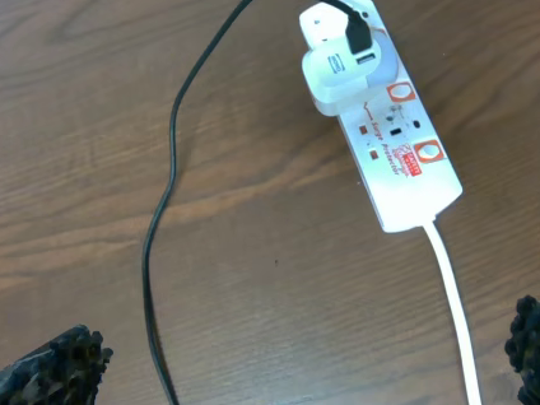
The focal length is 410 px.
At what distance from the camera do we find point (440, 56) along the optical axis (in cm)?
35.1

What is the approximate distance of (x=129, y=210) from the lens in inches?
14.75

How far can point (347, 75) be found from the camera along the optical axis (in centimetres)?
30.0

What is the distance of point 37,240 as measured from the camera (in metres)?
0.387

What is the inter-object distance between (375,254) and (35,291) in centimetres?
29.8

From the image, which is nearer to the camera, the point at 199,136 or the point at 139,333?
the point at 139,333

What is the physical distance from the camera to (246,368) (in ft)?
1.052

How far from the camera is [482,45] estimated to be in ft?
1.136

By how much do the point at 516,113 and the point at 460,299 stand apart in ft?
0.520

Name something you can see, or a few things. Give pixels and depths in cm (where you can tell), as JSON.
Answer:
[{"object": "white cord", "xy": [459, 335]}, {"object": "power strip", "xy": [390, 133], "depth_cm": 31.7}, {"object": "white adapter", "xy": [334, 55], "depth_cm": 30.5}]

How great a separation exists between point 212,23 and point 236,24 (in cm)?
2.5

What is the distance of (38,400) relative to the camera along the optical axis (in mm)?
77

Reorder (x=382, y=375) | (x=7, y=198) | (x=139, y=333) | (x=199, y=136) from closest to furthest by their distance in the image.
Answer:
(x=382, y=375) → (x=139, y=333) → (x=199, y=136) → (x=7, y=198)

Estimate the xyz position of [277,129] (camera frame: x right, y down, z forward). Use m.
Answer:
(0.007, -0.064, 0.364)

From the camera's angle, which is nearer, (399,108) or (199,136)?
(399,108)

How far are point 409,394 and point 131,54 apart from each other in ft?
1.285

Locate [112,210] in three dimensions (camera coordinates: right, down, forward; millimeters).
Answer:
(-141, 7, 378)

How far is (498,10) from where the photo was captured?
1.151ft
